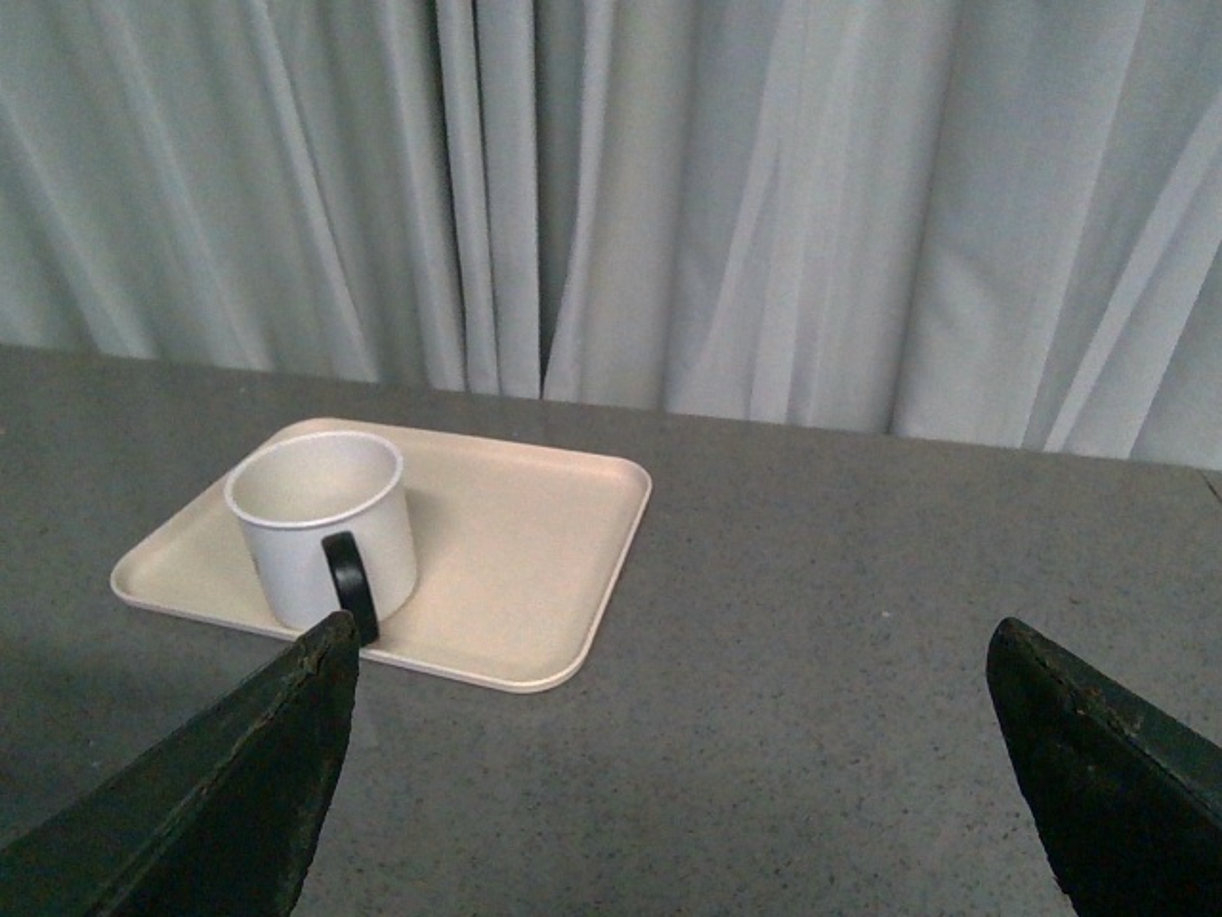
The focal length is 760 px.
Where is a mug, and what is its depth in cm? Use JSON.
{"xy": [316, 501], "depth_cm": 45.1}
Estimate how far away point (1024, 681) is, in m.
0.09
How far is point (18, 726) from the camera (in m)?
0.38
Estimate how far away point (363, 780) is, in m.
0.35
